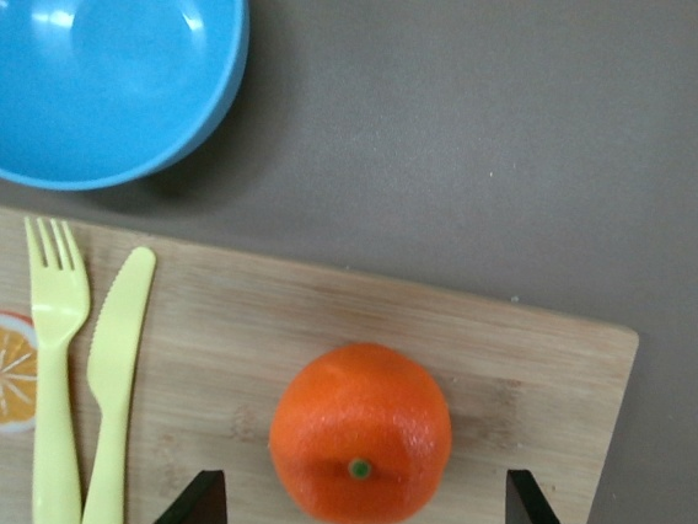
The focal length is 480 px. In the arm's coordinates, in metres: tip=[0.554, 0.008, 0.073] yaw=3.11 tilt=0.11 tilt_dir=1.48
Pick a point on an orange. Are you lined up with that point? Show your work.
Orange: at (359, 434)
Going straight down, the gripper lands at: (369, 465)
Error right in the picture ~ -0.003 m
Error up in the picture ~ 0.012 m
Picture right, in the arm's axes = (cos(yaw), sin(yaw)) = (cos(3.11), sin(3.11)) = (-1.000, 0.032)
Picture up, in the arm's axes = (-sin(yaw), cos(yaw)) = (-0.032, -1.000)
Move = error right * picture right + error up * picture up = -0.003 * (-1.000, 0.032) + 0.012 * (-0.032, -1.000) = (0.003, -0.012) m
Goal = tip + move = (0.554, 0.008) + (0.003, -0.012) = (0.557, -0.004) m
Length of the move = sqrt(0.003**2 + (-0.012)**2) = 0.012 m
Lined up (within 0.02 m)? 0.012 < 0.02, so yes
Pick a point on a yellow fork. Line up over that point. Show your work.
Yellow fork: at (55, 394)
Going straight down, the gripper lands at: (369, 465)
Error right in the picture ~ -0.150 m
Error up in the picture ~ 0.009 m
Picture right, in the arm's axes = (cos(yaw), sin(yaw)) = (cos(3.11), sin(3.11)) = (-1.000, 0.032)
Picture up, in the arm's axes = (-sin(yaw), cos(yaw)) = (-0.032, -1.000)
Move = error right * picture right + error up * picture up = -0.150 * (-1.000, 0.032) + 0.009 * (-0.032, -1.000) = (0.150, -0.014) m
Goal = tip + move = (0.554, 0.008) + (0.150, -0.014) = (0.704, -0.006) m
Length of the move = sqrt(0.150**2 + (-0.014)**2) = 0.151 m
Lined up before moving (within 0.02 m)? 0.151 >= 0.02, so no
